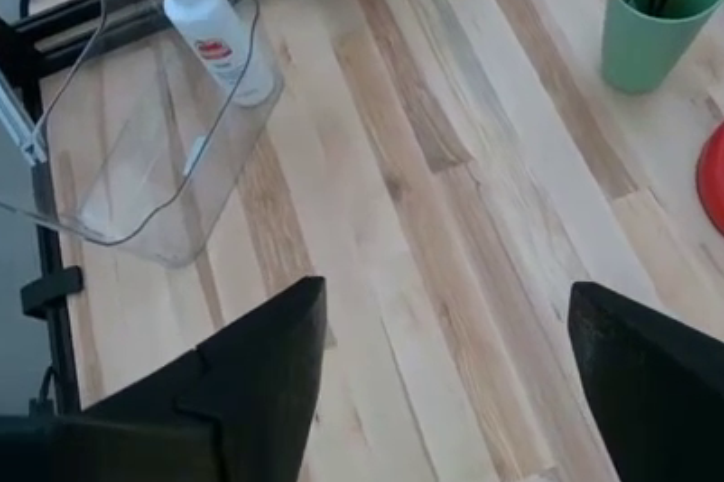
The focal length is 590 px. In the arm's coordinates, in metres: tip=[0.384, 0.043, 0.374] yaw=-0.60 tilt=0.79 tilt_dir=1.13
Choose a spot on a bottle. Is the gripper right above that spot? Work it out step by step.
Bottle: pixel (219, 35)
Spot straight below the gripper: (485, 424)
Gap right in the picture ≈ -0.207 m
Gap up in the picture ≈ 0.302 m
Picture right, in the arm's axes = (cos(yaw), sin(yaw)) = (cos(-0.60), sin(-0.60)) = (0.825, -0.565)
Picture up, in the arm's axes = (-sin(yaw), cos(yaw)) = (0.565, 0.825)
Move = gap right × picture right + gap up × picture up = -0.207 × (0.825, -0.565) + 0.302 × (0.565, 0.825) = (0.000, 0.366) m
Goal = tip + move = (0.384, 0.043) + (0.000, 0.366) = (0.384, 0.409) m
Distance to move = √(0.000² + 0.366²) = 0.366 m
Lined up (within 0.02 m)? 0.366 ≥ 0.02, so no
